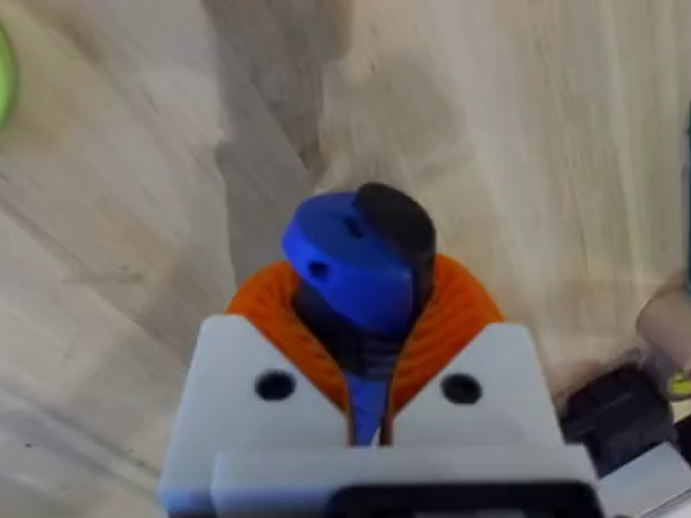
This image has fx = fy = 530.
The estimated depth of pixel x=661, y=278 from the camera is 17.7 inches.
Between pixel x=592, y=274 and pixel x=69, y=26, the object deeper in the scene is pixel x=592, y=274.
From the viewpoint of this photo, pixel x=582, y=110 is 13.1 inches away.
